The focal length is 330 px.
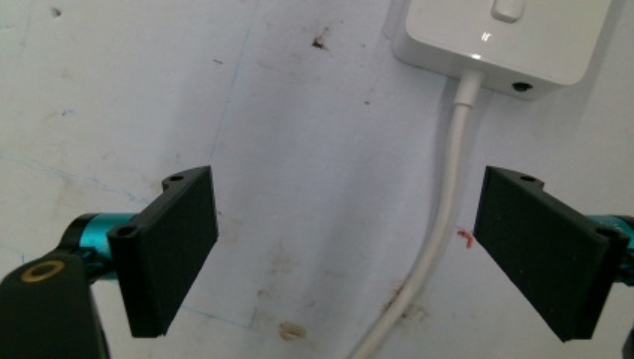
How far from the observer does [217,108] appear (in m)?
0.187

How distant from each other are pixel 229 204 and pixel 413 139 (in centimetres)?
11.1

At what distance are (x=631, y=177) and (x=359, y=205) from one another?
5.83 inches

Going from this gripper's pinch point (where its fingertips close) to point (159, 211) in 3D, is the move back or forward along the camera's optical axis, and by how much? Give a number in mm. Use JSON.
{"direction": "back", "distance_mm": 39}

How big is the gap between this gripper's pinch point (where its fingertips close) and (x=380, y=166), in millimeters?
75

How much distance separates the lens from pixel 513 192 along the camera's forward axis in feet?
0.291

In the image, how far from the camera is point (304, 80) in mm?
183

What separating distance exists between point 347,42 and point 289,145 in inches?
2.61

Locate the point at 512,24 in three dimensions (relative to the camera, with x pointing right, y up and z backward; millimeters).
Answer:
(90, 71, -148)

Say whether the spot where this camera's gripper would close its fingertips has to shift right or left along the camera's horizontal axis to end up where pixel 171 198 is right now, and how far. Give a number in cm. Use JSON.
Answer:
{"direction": "left", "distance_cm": 4.6}

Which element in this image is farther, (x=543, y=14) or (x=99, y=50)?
(x=99, y=50)

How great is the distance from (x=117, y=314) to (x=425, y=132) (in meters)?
0.211

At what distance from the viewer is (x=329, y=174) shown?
184mm

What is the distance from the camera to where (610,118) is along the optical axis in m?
0.175

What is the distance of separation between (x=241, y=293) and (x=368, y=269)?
75 mm

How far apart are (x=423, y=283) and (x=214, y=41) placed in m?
0.182

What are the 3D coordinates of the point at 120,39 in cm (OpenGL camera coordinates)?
(-11.5, 8.2, -18.8)

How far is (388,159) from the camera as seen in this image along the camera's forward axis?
0.597 feet

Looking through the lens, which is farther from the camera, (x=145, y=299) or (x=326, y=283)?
(x=326, y=283)

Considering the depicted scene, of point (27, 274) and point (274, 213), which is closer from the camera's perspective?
point (27, 274)

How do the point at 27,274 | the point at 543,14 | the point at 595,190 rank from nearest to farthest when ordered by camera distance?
the point at 27,274 < the point at 543,14 < the point at 595,190

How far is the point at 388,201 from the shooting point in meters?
0.183

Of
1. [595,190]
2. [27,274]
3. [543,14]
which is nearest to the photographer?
[27,274]

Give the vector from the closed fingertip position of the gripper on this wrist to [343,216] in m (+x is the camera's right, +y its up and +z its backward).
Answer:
(0.005, -0.013, -0.071)

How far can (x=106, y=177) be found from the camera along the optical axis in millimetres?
192

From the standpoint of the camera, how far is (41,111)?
19.3 cm

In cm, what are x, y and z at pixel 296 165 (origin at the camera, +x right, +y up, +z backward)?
(-1.2, 0.8, -18.5)
